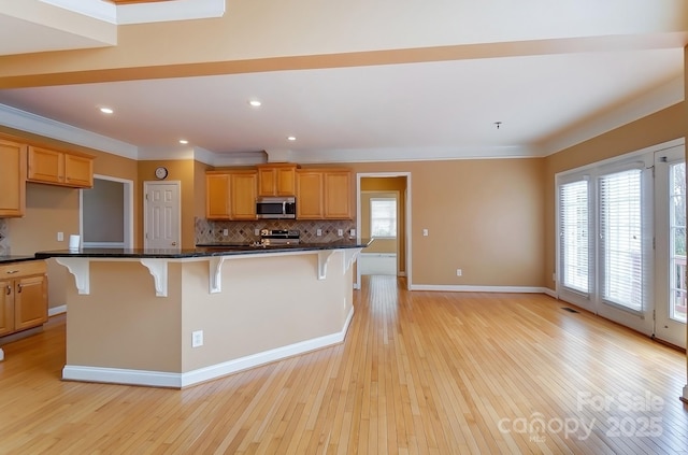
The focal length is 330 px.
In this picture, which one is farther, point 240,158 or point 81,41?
point 240,158

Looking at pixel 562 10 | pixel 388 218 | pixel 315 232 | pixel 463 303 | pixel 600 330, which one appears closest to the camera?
pixel 562 10

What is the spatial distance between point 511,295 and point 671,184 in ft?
9.43

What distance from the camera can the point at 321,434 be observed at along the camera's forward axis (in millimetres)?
1914

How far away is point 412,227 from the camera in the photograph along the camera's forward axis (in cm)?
605

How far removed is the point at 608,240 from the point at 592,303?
942 mm

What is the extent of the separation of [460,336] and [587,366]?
112 centimetres

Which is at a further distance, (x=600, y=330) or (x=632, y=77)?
(x=600, y=330)

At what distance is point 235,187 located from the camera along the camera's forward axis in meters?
6.12

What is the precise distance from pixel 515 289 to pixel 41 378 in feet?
20.8

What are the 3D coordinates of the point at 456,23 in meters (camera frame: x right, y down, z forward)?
(0.67, -1.23, 1.97)

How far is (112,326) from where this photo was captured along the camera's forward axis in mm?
2520

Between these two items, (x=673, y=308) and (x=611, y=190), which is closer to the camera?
(x=673, y=308)

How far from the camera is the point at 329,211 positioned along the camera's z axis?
5.98 m

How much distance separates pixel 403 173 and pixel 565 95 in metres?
2.88

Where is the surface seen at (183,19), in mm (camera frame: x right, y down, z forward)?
(-1069, -1380, 2186)

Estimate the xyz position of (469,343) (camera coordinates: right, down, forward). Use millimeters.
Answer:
(1283, 1189, 3365)

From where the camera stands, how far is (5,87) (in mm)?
2506

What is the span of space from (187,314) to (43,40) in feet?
6.79

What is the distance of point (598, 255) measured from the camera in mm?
4375

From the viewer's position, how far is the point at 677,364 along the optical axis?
2852mm

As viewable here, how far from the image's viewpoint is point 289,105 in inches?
148

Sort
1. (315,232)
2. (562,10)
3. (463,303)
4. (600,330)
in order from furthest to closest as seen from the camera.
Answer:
1. (315,232)
2. (463,303)
3. (600,330)
4. (562,10)
